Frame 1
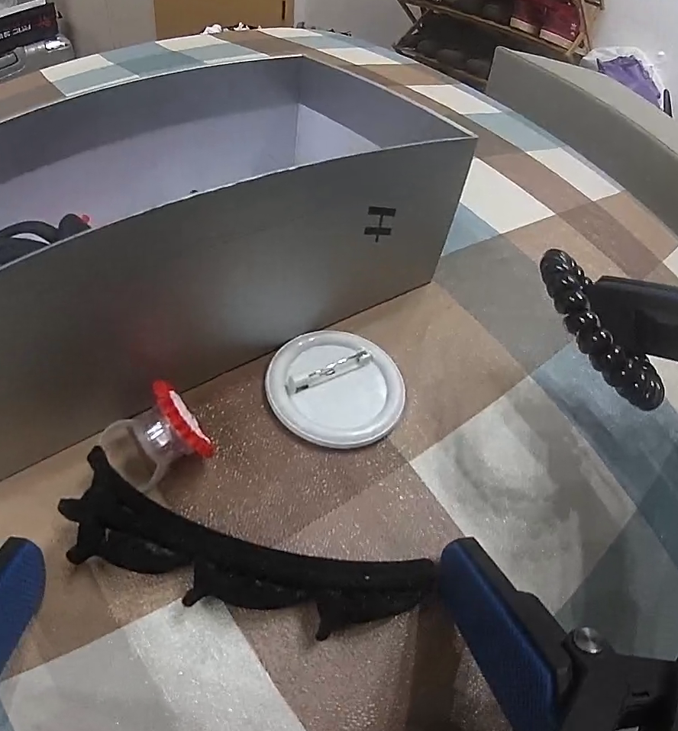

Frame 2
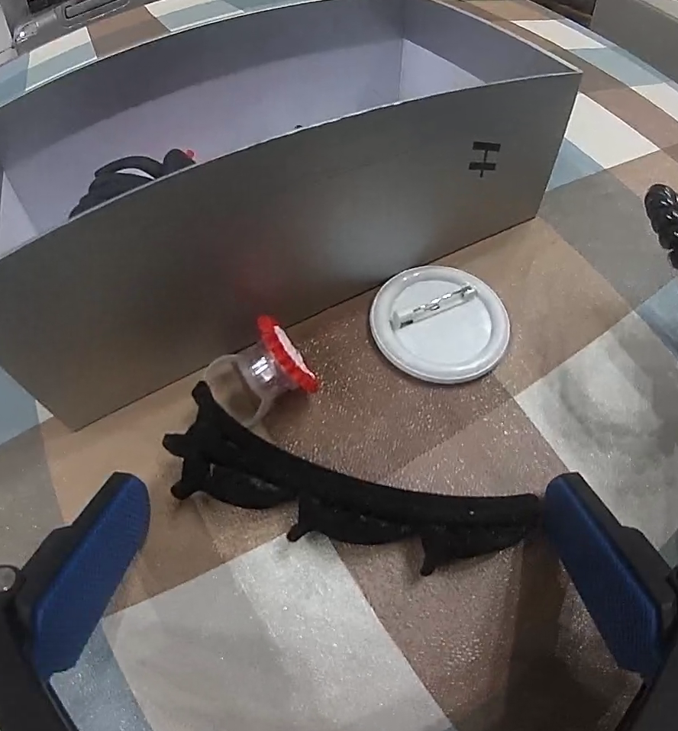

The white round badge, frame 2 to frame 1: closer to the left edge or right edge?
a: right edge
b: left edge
b
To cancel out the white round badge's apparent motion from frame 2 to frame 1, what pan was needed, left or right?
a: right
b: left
b
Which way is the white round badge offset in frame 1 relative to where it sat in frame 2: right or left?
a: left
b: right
a
